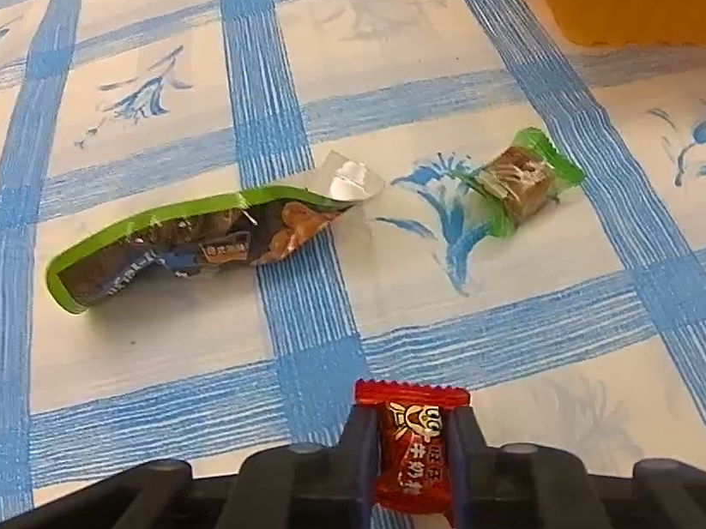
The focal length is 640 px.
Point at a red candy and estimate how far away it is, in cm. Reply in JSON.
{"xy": [414, 473], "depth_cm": 14.5}
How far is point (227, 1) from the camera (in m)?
0.315
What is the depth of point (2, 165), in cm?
25.5
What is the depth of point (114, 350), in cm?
20.0
